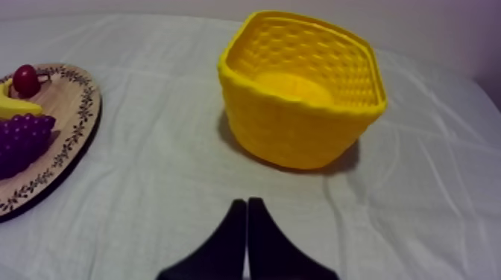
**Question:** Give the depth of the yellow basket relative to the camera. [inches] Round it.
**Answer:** 10

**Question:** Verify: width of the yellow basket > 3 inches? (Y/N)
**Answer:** Y

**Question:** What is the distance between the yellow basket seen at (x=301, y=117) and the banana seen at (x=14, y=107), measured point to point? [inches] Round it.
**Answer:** 15

